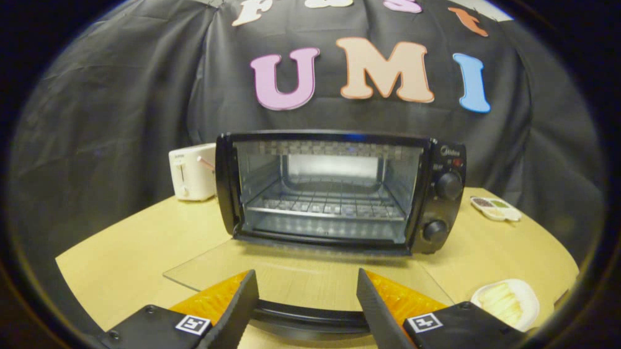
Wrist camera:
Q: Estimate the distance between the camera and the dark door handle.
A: About 108 mm
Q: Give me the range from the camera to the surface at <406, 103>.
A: About 648 mm
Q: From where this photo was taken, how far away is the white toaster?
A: About 470 mm
